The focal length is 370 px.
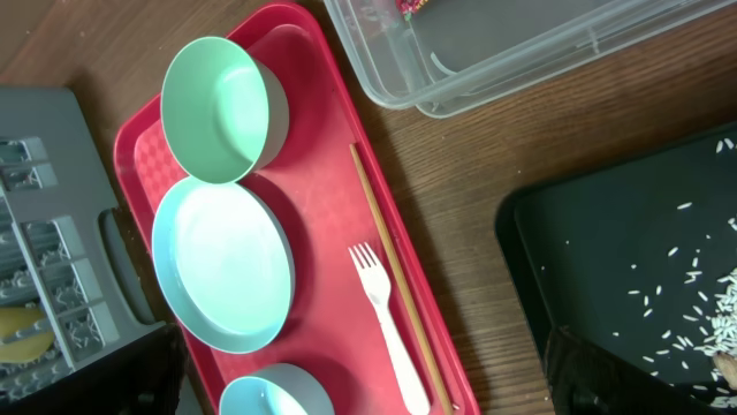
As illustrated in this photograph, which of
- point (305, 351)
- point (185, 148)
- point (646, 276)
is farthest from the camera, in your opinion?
point (305, 351)

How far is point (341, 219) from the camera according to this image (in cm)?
32.4

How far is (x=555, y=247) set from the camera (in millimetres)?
256

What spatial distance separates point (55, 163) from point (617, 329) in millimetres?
563

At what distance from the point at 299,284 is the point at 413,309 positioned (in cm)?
11.3

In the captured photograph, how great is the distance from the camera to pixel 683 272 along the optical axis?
229 mm

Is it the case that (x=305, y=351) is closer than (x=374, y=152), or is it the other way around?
(x=374, y=152)

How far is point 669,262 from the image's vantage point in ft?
0.756

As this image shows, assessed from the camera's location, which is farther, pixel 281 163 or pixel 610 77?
pixel 281 163

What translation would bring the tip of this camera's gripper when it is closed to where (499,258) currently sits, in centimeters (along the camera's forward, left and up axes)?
(18.2, -10.0, -0.4)

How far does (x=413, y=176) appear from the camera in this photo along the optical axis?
294 mm

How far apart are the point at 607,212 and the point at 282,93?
0.843ft

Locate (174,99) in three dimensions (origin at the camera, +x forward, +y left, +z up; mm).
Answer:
(329, 169, 94)

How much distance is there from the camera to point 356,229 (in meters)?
0.319

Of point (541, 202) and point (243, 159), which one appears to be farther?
point (243, 159)

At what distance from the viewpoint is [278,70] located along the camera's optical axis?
0.328 m

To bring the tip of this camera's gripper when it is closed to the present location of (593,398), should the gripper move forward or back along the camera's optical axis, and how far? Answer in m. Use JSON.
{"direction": "back", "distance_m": 0.019}

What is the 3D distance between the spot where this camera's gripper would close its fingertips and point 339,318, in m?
0.257

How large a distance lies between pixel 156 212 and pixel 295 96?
0.229 metres

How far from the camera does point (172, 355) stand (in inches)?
3.47

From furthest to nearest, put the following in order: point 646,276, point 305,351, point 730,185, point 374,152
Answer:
1. point 305,351
2. point 374,152
3. point 646,276
4. point 730,185

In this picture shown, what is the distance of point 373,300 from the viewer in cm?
31.5

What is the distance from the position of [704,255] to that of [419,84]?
0.686 feet

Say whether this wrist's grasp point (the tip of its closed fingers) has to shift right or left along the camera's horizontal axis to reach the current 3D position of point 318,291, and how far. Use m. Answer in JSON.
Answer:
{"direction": "left", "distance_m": 0.043}

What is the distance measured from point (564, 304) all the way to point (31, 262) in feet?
1.612

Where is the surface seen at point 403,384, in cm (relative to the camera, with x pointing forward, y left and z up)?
(31.7, -3.3, -15.1)

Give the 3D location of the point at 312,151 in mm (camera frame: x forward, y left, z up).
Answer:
(326, 46, 48)
